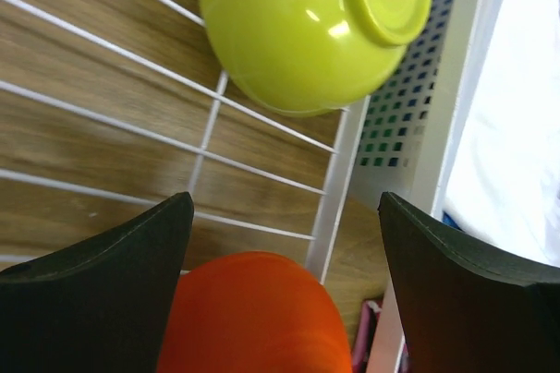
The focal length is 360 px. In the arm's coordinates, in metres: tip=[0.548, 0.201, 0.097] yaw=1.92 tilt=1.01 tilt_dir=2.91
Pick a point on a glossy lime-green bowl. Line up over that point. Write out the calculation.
Glossy lime-green bowl: pixel (312, 13)
Going straight down, the gripper lands at: (197, 180)
Offset right in the picture ≈ 0.002 m
Offset up in the picture ≈ 0.072 m
Picture right, in the arm's axes = (cos(yaw), sin(yaw)) = (cos(1.92), sin(1.92)) = (-0.342, 0.940)
Picture up, in the arm's axes = (-sin(yaw), cos(yaw)) = (-0.940, -0.342)
Move = offset right * picture right + offset up * picture up = 0.002 * (-0.342, 0.940) + 0.072 * (-0.940, -0.342) = (-0.068, -0.023) m
Goal = tip + move = (0.548, 0.201) + (-0.068, -0.023) = (0.480, 0.178) m
Length of the move = sqrt((-0.068)^2 + (-0.023)^2) = 0.072 m
Lined up before moving (within 0.02 m)? 0.072 >= 0.02, so no
